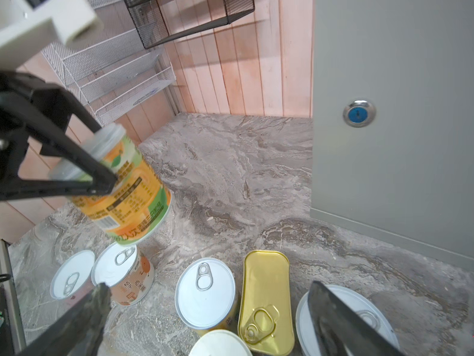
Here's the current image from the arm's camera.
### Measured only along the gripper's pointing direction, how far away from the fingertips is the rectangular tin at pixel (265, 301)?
roughly 78 millimetres

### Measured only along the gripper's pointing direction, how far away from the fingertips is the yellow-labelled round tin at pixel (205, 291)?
roughly 94 millimetres

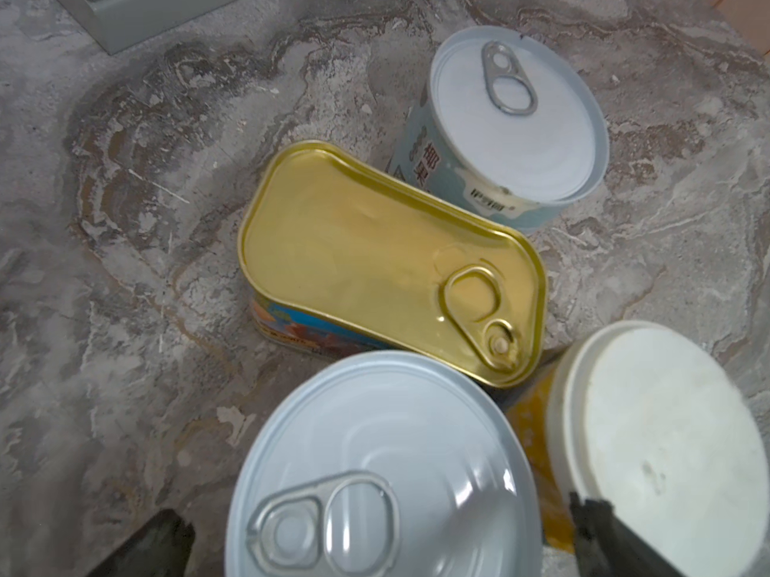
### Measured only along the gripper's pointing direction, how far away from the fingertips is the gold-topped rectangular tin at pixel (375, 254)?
roughly 58 millimetres

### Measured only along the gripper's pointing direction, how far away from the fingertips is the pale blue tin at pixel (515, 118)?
roughly 98 millimetres

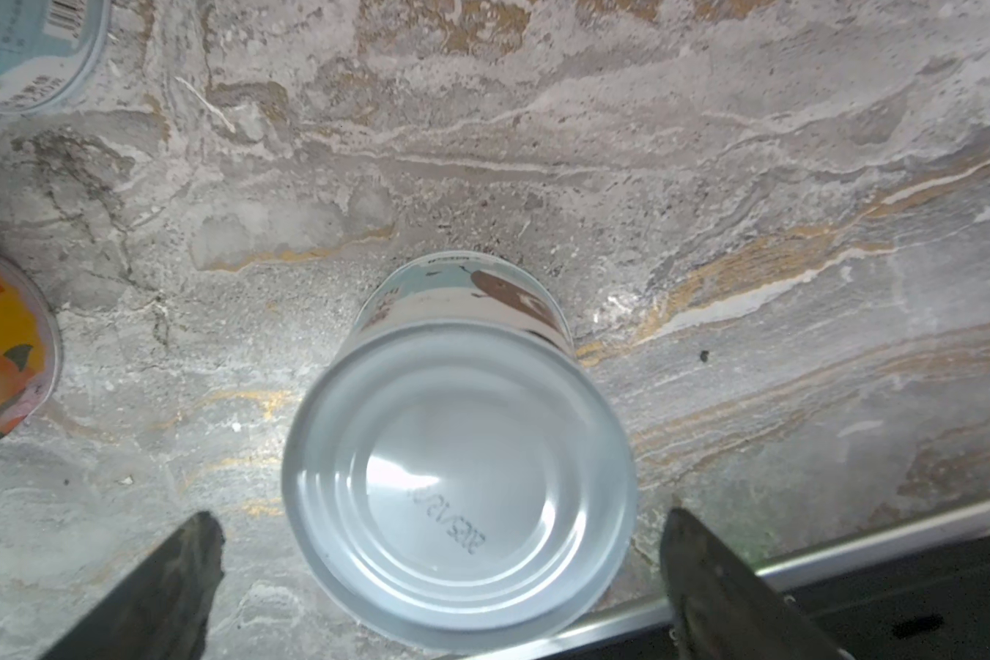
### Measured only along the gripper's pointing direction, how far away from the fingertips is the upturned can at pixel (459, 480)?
roughly 10 millimetres

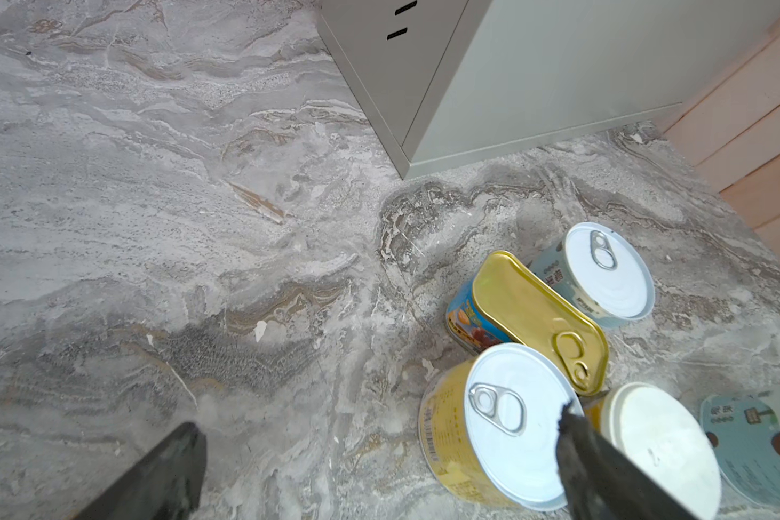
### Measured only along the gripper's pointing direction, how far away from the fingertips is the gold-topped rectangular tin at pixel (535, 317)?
roughly 129 millimetres

